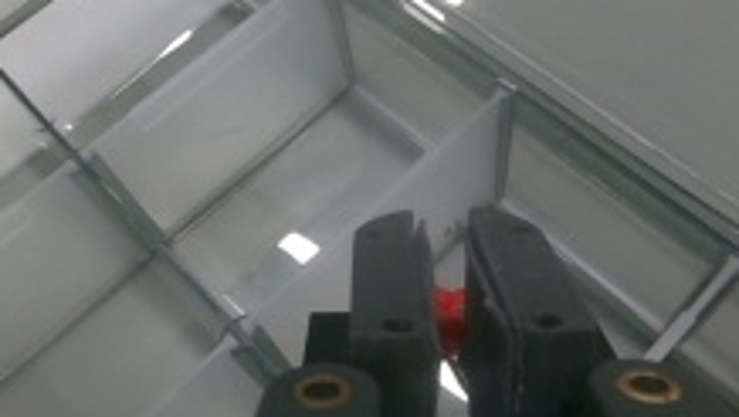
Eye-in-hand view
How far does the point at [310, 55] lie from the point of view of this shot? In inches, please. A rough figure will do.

7 in

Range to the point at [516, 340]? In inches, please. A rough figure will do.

3 in

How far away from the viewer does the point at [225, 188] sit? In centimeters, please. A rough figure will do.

18 cm

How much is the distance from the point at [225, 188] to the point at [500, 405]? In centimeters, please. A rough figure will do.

11 cm

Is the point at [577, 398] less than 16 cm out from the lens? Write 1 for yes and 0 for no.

1

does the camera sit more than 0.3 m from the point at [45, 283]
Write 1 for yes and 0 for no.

0

